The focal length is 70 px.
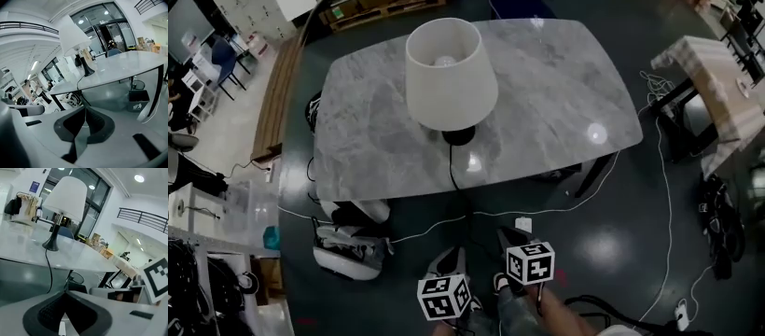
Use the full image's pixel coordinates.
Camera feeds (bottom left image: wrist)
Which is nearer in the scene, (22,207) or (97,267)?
(97,267)

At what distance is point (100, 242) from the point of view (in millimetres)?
4550

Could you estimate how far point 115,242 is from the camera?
5.84m

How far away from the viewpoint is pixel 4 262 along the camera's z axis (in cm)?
72.7

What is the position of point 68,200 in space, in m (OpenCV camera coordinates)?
(-0.051, -0.209, 0.258)

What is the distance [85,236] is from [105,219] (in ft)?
5.29

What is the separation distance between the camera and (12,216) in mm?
1777

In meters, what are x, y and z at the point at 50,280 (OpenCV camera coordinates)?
(-0.520, 0.470, 1.026)

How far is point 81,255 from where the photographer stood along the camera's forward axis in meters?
0.52

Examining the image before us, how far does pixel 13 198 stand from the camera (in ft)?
5.10

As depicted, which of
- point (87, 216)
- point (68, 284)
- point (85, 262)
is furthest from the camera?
point (87, 216)

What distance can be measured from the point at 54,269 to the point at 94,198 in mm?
4452

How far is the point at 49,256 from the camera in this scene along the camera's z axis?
0.961ft

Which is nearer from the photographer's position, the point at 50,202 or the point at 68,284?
the point at 50,202

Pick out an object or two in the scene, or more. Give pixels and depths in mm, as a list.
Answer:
- lamp (64, 200): 250 mm
- tabletop (4, 240): 201 mm

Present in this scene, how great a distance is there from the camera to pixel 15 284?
23.97 inches

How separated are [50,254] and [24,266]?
1.07 m

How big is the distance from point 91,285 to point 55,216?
3.17 m
